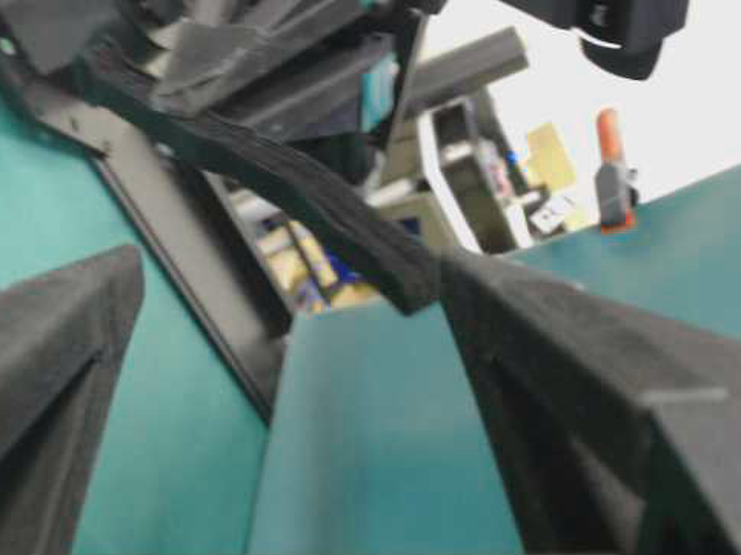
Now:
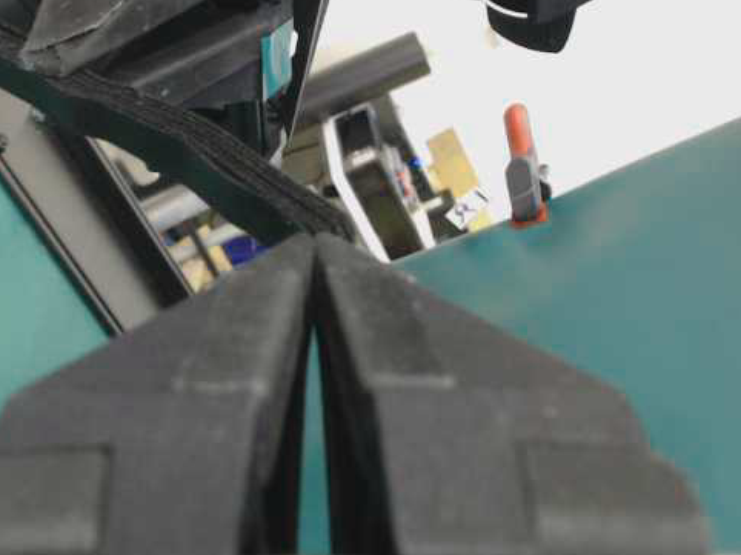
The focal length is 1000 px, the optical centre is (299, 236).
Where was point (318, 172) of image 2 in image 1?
[413, 166]
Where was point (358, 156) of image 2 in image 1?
[453, 150]
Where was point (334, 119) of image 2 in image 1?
[430, 112]
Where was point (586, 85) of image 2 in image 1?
[691, 79]
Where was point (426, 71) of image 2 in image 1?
[524, 65]
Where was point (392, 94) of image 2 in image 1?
[489, 88]
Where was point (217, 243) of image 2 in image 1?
[311, 234]
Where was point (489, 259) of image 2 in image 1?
[574, 265]
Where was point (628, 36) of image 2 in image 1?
[736, 29]
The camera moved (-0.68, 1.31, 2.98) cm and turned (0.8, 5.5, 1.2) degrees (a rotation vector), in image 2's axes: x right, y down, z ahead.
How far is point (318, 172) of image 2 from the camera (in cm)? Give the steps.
Same point in image 1: (413, 166)
Lens distortion: small
With the camera's turn undone = (413, 166) rotated by (-0.8, -5.5, -1.2) degrees = (315, 179)
Parallax in y = 179 - 172 = 7 px, too small to triangulate
Depth ≈ 263.9 cm
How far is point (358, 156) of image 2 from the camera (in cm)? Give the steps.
Same point in image 1: (453, 150)
Lens distortion: small
With the camera's turn undone = (453, 150) rotated by (-0.8, -5.5, -1.2) degrees = (354, 163)
Parallax in y = 163 - 156 = 7 px, too small to triangulate
Depth ≈ 235.0 cm
